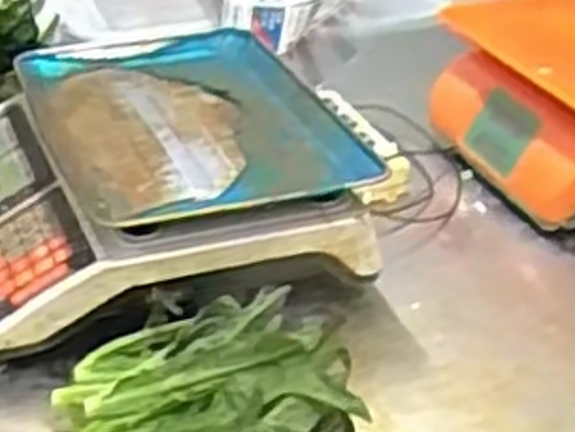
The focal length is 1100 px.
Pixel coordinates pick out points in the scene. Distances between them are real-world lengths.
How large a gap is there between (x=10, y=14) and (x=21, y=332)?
16.52 inches

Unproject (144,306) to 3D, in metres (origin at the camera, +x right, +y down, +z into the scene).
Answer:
(-0.106, 0.067, 0.800)

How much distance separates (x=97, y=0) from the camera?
1.474 m

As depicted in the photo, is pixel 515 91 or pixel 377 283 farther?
pixel 515 91

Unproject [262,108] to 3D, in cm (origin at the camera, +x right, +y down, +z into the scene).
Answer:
(-2.2, -9.3, 95.3)

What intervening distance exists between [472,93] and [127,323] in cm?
43.6

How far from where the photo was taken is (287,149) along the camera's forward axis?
2.935 feet

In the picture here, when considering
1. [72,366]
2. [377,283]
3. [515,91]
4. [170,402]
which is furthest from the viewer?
[515,91]

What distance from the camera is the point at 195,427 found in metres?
0.645

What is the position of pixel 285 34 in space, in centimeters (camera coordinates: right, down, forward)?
(-0.4, -21.2, 130.1)

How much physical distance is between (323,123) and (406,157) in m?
0.140

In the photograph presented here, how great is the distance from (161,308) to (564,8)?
1.760 ft

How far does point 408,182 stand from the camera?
40.54 inches

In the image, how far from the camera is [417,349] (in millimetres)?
840

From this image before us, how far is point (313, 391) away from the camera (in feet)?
2.143

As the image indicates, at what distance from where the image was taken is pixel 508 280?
0.940 metres

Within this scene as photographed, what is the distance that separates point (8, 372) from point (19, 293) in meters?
0.059

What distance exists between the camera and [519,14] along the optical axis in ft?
3.629

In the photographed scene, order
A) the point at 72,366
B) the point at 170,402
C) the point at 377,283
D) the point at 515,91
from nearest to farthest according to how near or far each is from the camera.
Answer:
the point at 170,402 → the point at 72,366 → the point at 377,283 → the point at 515,91

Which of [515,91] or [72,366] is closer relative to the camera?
[72,366]

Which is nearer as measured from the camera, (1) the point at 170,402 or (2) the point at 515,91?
(1) the point at 170,402

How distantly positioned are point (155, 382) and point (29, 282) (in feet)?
0.584

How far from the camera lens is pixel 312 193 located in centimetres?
82.2
